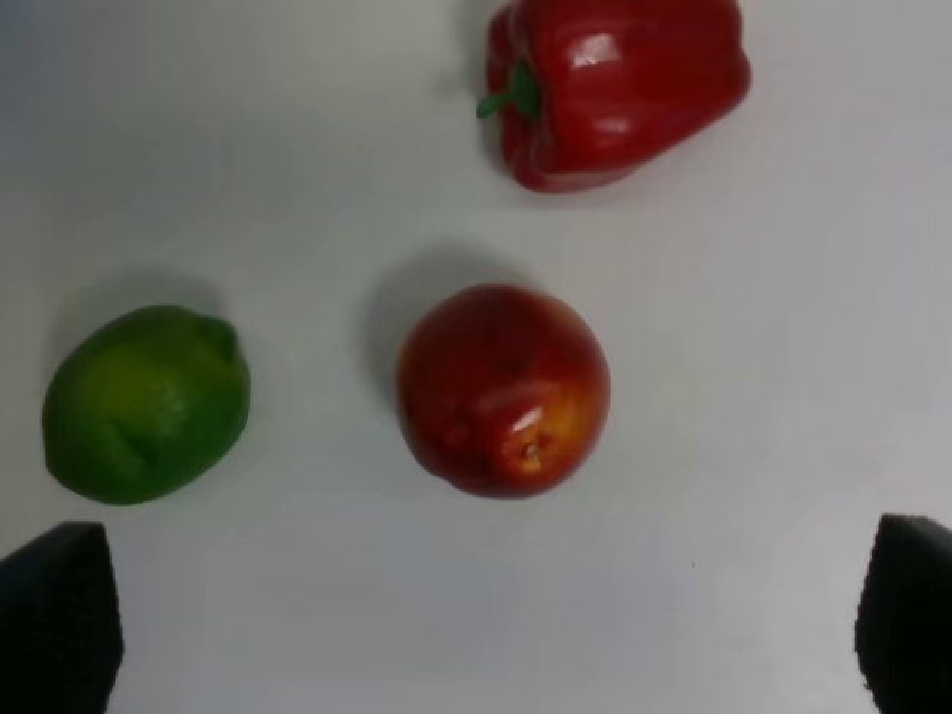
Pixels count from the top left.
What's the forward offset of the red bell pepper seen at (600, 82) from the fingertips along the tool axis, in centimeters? 19.5 cm.
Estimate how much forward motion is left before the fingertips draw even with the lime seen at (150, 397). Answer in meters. 0.183 m.
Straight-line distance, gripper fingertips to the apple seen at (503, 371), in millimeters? 169 mm.
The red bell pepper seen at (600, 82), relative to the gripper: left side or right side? Right.
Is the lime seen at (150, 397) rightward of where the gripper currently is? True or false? False.
